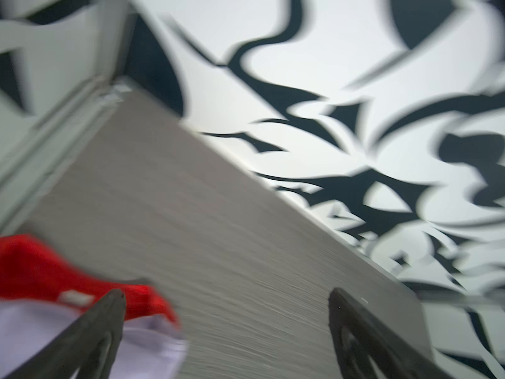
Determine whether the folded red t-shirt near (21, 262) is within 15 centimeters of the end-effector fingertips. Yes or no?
No

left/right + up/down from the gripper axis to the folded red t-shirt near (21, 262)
Left 20.6 centimeters, down 7.9 centimeters

